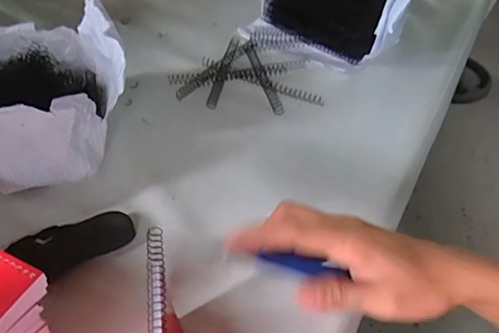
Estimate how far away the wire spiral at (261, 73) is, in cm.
62.1
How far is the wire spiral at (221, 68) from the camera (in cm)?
62.0
